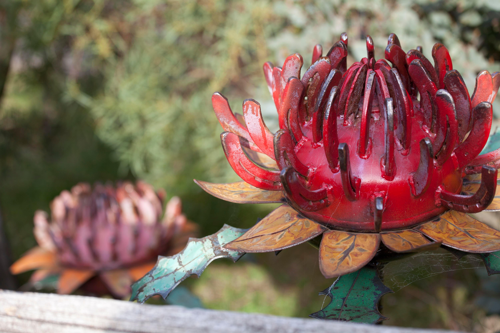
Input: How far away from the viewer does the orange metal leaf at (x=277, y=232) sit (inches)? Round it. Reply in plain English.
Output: The orange metal leaf at (x=277, y=232) lies at roughly 17in from the camera.
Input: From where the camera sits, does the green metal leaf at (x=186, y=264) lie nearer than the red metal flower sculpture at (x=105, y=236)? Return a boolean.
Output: True
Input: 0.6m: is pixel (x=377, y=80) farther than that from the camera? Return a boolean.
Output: False
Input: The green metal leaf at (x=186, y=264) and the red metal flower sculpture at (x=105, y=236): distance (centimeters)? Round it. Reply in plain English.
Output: distance from the green metal leaf at (x=186, y=264) to the red metal flower sculpture at (x=105, y=236) is roughly 38cm
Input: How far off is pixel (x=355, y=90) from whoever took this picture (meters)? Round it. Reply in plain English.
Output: The range from the camera to pixel (x=355, y=90) is 0.42m.
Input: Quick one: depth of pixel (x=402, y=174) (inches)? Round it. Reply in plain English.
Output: Pixel (x=402, y=174) has a depth from the camera of 16in.
